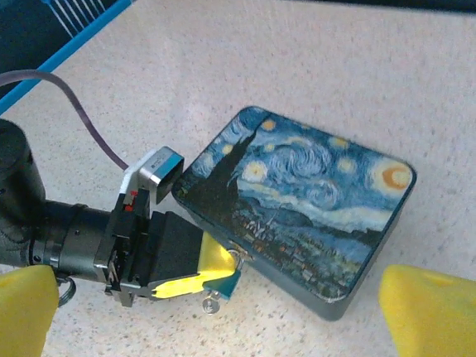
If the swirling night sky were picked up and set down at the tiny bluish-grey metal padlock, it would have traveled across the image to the left.
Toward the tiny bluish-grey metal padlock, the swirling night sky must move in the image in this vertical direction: down.
